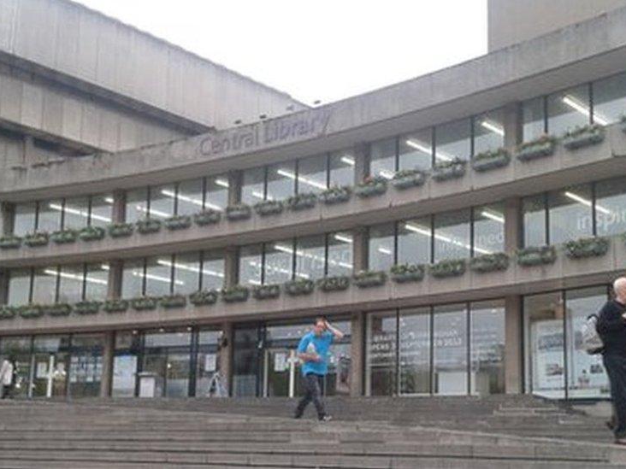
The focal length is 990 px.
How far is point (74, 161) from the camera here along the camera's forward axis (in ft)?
118

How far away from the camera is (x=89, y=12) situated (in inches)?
2042

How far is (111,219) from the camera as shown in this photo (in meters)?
36.2

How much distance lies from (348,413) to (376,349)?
21.0 ft

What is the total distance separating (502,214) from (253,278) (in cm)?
925

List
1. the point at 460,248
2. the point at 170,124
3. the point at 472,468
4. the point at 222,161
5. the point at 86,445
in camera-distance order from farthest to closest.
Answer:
the point at 170,124
the point at 222,161
the point at 460,248
the point at 86,445
the point at 472,468

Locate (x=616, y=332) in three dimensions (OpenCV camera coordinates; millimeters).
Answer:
(3029, 983, 9887)

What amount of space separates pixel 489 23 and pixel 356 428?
2640cm

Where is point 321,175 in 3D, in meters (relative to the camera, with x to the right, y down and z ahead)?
(0.25, -1.84, 30.97)

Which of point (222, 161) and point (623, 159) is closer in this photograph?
point (623, 159)

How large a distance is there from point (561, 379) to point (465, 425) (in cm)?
742

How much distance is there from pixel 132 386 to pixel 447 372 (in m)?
12.5

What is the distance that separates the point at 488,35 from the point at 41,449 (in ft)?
84.0

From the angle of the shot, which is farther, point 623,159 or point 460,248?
point 460,248

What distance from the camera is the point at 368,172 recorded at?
29664 millimetres

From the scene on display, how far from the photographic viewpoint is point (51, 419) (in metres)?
18.5

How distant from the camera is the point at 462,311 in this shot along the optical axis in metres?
27.1

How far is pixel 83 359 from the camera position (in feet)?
118

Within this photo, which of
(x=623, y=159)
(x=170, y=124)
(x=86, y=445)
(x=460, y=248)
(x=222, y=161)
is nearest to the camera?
(x=86, y=445)

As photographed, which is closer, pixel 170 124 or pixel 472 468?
pixel 472 468

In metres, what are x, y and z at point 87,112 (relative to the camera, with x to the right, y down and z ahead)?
(-11.86, -6.44, 52.56)

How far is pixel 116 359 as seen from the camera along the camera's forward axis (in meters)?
35.1

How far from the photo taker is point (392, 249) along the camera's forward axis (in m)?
28.9
